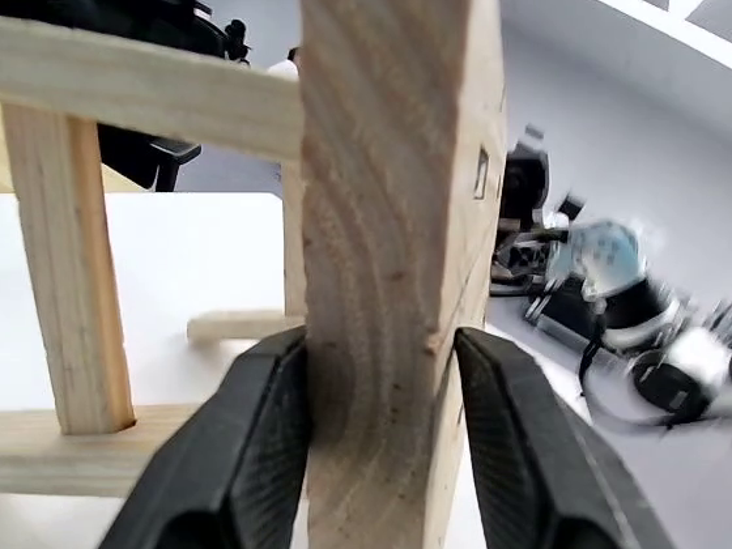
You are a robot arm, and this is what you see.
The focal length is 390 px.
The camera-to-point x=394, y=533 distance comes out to 8.7 cm.
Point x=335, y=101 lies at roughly 7.4 cm from the camera.
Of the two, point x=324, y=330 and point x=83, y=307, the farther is point x=83, y=307.
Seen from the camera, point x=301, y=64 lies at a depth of 7.4 cm.
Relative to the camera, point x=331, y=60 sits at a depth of 7.3 cm.
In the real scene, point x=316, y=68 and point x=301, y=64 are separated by 0.3 cm, point to point.
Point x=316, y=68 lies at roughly 7.4 cm from the camera.
